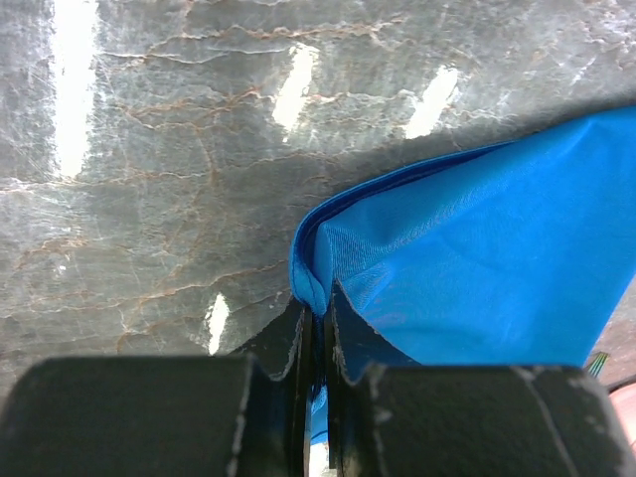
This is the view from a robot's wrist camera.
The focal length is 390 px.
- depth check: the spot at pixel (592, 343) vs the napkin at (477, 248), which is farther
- the spot at pixel (592, 343)
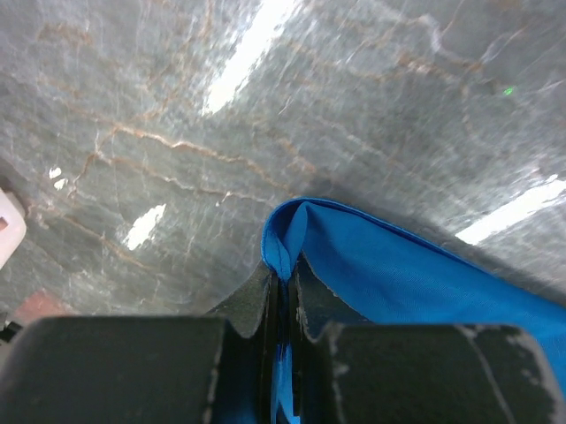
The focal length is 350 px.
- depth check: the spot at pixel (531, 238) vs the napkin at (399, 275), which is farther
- the napkin at (399, 275)
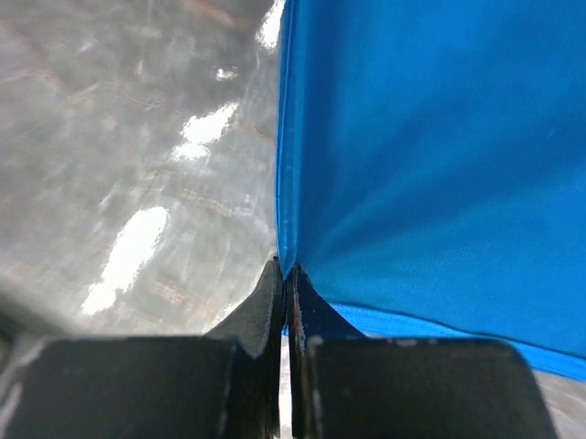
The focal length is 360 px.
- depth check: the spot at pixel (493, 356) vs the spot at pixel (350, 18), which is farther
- the spot at pixel (350, 18)
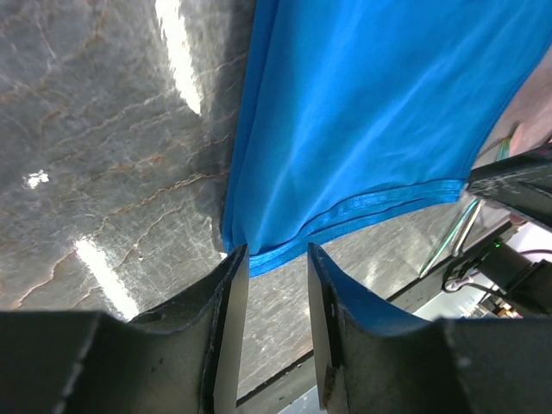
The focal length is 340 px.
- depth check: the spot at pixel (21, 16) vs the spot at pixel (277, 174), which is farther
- the spot at pixel (277, 174)
